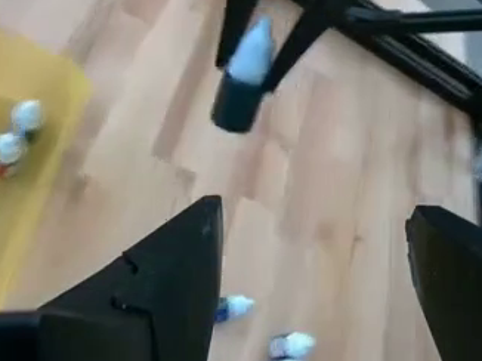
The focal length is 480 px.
- Avoiding the small white-capped bottle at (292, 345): gripper up or down in frame?
= up
- Does the gripper overshoot the small white-capped bottle with its fingertips when it advances 27 centimetres in its pointing direction? Yes or no?
= yes
